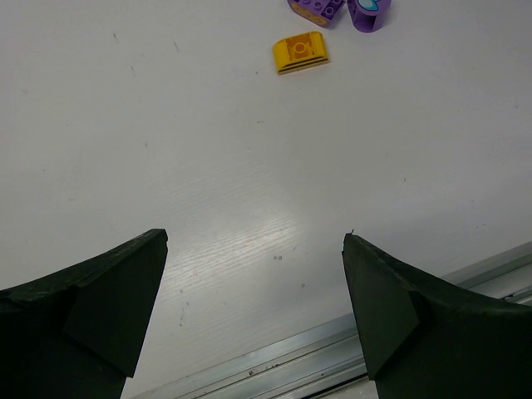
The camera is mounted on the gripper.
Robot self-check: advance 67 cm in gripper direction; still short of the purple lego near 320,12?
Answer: No
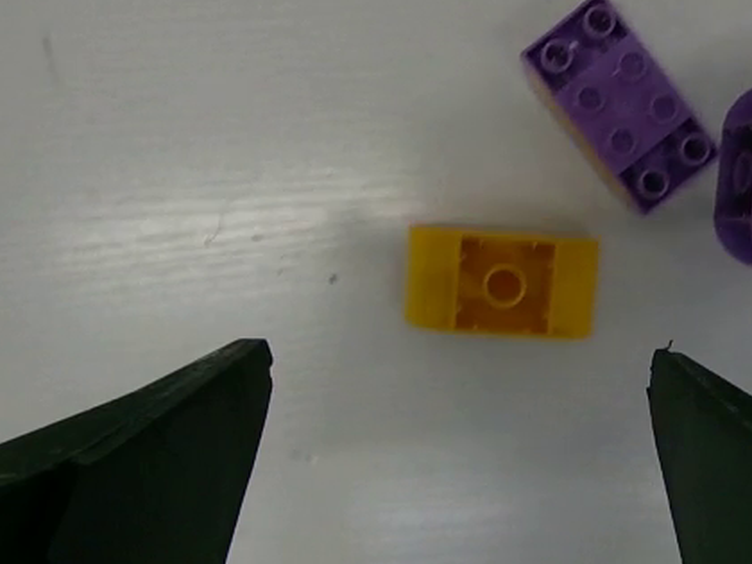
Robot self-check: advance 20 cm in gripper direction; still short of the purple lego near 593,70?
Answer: No
